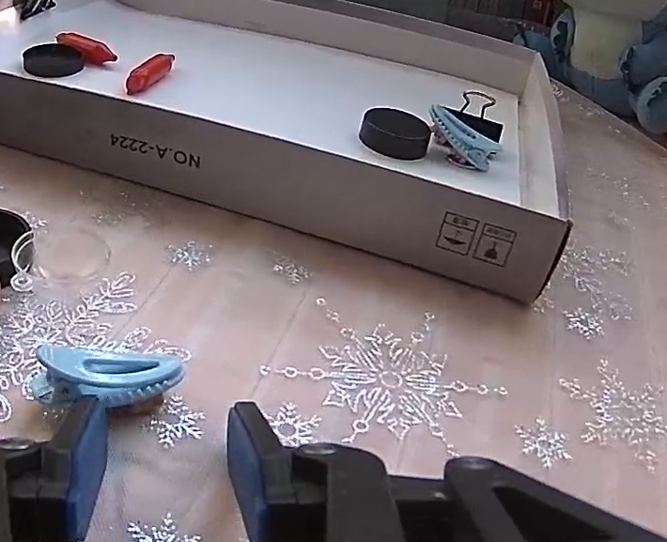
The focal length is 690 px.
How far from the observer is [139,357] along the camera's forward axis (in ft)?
0.569

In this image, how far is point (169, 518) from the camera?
15.3 cm

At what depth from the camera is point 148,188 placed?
0.263m

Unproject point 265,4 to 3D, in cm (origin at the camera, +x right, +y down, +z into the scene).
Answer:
(-4.0, -17.4, 43.6)

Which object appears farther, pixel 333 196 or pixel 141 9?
pixel 141 9

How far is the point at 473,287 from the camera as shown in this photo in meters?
0.253

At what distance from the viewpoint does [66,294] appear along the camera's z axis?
0.206m

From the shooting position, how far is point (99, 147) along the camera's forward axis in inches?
10.10

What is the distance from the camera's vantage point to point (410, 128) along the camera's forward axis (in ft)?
1.066

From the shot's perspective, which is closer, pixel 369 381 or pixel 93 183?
pixel 369 381

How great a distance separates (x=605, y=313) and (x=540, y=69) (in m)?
0.190

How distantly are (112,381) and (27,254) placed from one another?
0.072 m

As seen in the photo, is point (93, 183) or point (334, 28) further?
point (334, 28)

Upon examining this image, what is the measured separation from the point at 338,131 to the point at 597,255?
0.136m

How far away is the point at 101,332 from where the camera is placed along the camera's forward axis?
0.197 m

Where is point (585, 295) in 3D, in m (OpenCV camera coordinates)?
(0.101, 0.010, 0.267)
